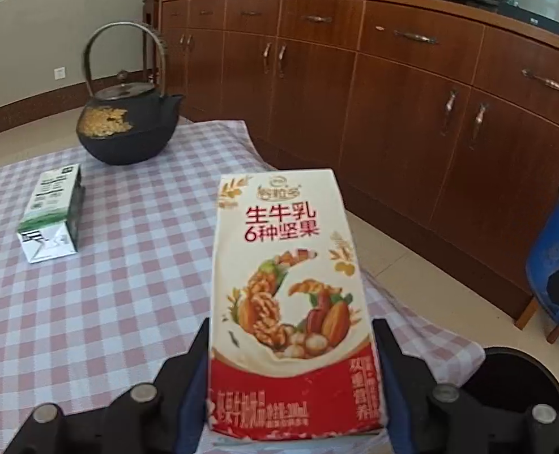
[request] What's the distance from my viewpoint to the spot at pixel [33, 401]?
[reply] 164 mm
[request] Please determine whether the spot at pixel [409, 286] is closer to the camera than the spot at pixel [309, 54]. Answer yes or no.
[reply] yes
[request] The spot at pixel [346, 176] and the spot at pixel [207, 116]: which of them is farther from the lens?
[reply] the spot at pixel [207, 116]
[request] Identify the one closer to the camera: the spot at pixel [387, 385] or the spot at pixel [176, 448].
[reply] the spot at pixel [176, 448]
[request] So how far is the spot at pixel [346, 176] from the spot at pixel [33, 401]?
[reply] 1117 mm
